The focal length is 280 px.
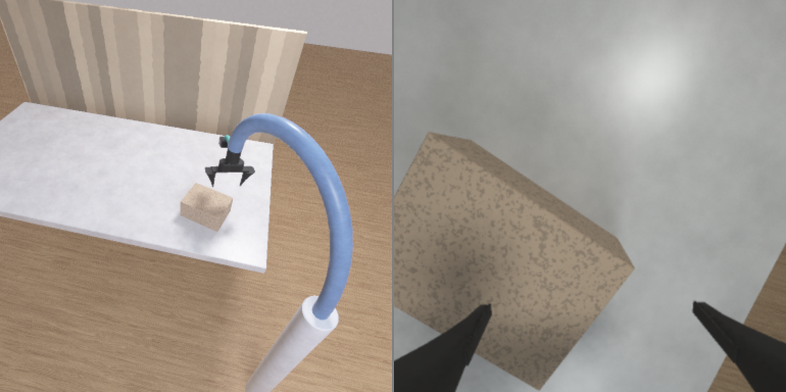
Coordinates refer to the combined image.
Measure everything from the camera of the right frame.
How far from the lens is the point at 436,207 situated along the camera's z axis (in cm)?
15.0

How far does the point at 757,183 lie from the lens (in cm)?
22.9

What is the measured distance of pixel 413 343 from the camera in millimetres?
226

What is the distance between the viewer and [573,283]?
0.160 meters

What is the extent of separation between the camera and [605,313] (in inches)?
9.20

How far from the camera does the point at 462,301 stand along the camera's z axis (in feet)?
0.515

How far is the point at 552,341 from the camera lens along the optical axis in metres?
0.163

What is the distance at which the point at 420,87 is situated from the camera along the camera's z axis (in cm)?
20.4
